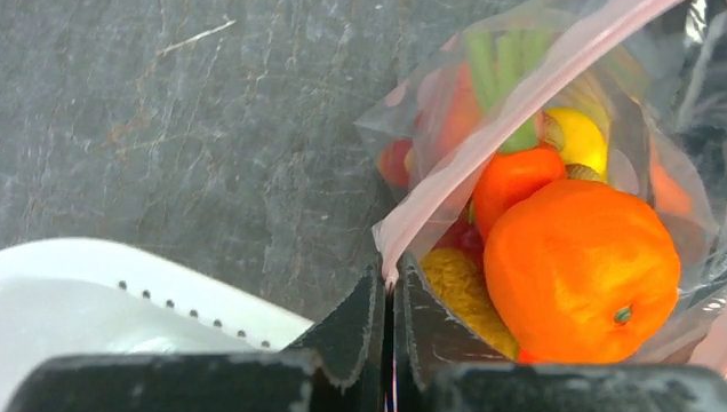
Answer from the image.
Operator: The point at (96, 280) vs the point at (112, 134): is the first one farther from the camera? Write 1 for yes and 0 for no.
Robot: 0
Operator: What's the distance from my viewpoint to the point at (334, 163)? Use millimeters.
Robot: 395 millimeters
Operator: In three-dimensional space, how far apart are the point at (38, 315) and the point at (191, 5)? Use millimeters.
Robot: 281 millimeters
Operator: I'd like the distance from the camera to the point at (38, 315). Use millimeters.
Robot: 263 millimeters
